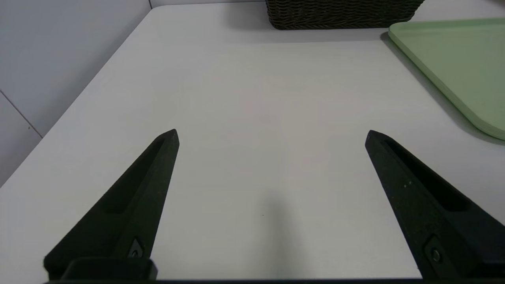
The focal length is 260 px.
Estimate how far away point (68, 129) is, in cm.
27.2
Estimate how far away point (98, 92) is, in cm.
32.2
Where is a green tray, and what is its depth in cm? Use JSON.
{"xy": [455, 48], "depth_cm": 35.9}
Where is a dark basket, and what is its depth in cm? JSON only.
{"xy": [293, 14], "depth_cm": 40.9}
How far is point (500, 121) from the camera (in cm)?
24.9
